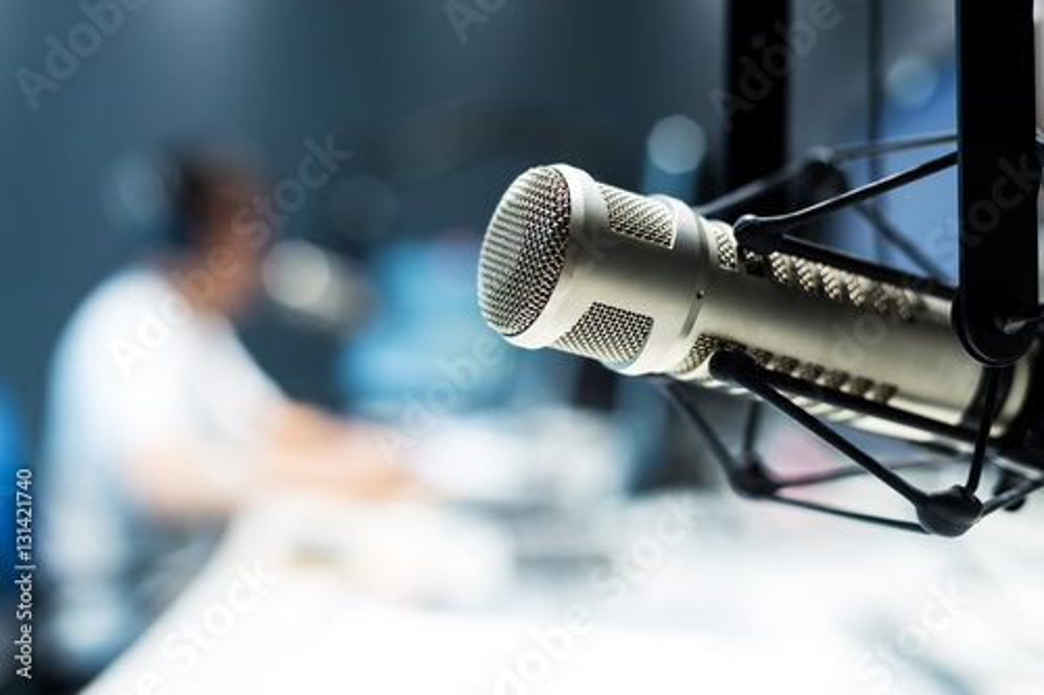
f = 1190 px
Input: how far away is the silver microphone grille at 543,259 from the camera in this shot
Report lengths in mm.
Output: Approximately 349 millimetres
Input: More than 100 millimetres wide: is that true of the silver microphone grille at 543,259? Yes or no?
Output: No
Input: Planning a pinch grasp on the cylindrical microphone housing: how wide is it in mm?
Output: Approximately 47 millimetres
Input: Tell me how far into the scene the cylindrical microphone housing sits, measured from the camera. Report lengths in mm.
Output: Approximately 361 millimetres
